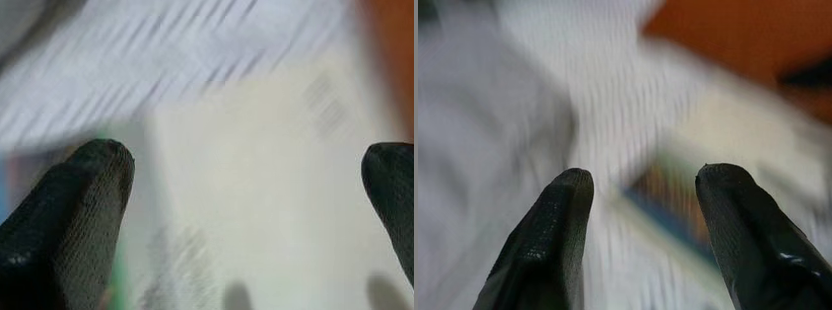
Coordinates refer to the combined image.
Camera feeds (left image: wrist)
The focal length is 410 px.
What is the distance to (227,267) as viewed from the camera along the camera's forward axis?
236mm

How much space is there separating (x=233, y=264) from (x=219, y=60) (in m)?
0.145

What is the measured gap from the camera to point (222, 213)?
0.249 metres

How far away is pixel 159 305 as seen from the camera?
0.782 ft

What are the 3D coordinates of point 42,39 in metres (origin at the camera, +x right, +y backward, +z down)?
(-0.138, -0.346, -0.097)

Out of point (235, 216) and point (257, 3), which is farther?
point (257, 3)

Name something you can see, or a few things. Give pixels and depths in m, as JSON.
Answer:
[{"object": "ribbed white mattress cover", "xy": [195, 8], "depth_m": 0.330}, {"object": "open booklet", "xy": [256, 189], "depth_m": 0.249}]

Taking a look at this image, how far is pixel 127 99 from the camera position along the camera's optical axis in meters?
0.306

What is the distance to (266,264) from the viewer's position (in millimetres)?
230

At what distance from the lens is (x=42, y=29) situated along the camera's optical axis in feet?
1.117

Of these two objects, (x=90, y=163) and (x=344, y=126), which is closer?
(x=90, y=163)

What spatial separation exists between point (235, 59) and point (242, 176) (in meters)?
0.092

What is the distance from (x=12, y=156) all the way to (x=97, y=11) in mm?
146

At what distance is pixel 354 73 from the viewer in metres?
0.261

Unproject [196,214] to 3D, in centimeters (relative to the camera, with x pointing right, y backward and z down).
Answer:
(-0.6, -25.3, 3.6)

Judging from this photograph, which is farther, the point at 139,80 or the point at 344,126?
the point at 139,80

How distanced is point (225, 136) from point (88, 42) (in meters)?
0.159

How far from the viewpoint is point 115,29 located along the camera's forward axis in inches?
13.56
